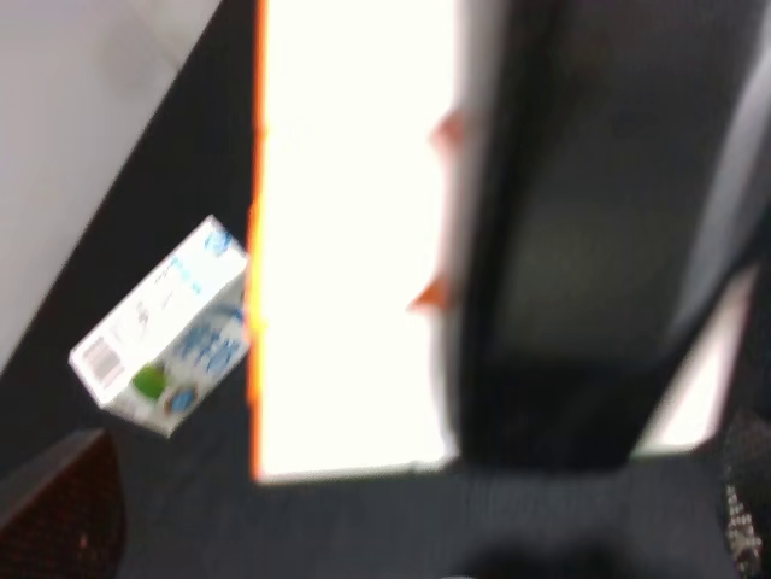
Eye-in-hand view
How wide must the gripper open to fit around the milk carton? 7.3 cm
The milk carton length? 10.3 cm
What is the depth value of the milk carton? 38.3 cm
